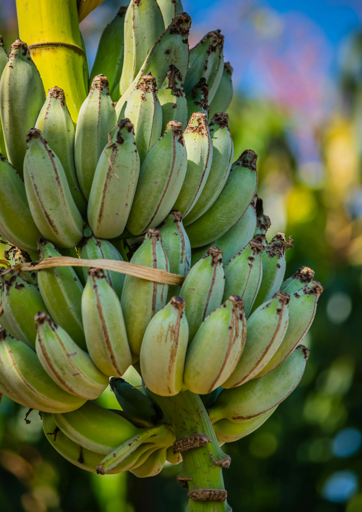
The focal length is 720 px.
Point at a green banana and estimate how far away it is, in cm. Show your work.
Position in the image: (61, 139)
Edge pixels: (49, 89), (83, 216)
Size in pixels = sqrt((83 - 49)**2 + (216 - 89)**2) = 131 px
Physical size ~ 11.8 cm
Depth = focal length * physical size / size in pixels = 720 * 11.8 / 131 = 64.9 cm
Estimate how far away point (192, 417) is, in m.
0.642
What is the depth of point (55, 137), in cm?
64.8
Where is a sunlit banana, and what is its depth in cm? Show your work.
Position in the image: (92, 131)
Edge pixels: (86, 199), (102, 75)
Size in pixels = sqrt((102 - 86)**2 + (199 - 75)**2) = 125 px
Physical size ~ 11.2 cm
Depth = focal length * physical size / size in pixels = 720 * 11.2 / 125 = 64.5 cm
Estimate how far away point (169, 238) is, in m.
0.642
